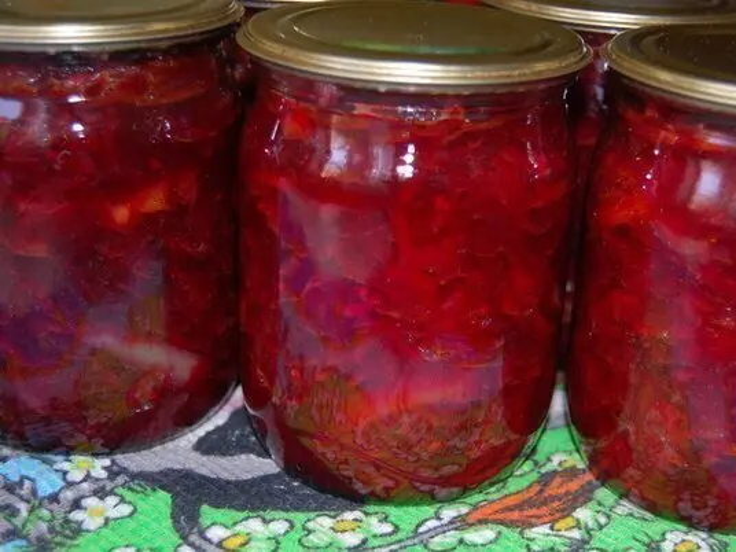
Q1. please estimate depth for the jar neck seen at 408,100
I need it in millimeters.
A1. approx. 399 millimeters

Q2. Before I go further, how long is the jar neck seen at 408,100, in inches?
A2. approx. 3.0 inches

